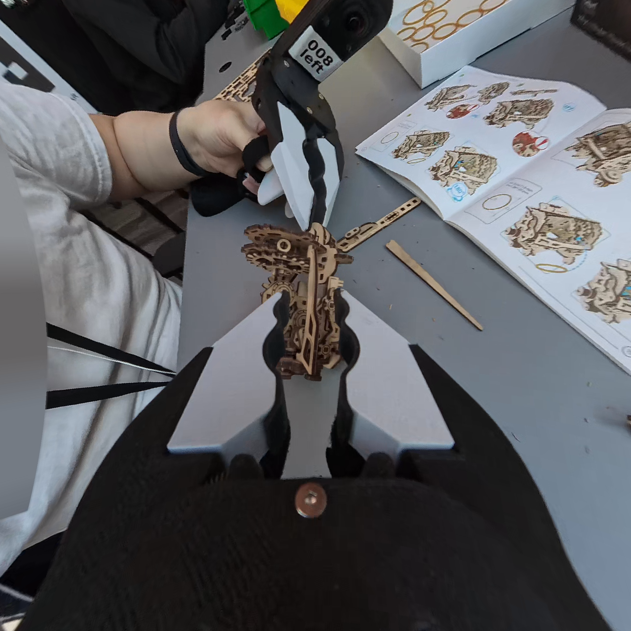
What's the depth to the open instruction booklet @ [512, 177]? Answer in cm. 21.2
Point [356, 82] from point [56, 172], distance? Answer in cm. 39.6
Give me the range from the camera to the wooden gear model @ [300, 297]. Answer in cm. 17.5
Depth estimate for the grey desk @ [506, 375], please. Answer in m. 0.164
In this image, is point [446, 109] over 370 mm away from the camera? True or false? False
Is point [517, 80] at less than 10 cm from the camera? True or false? False
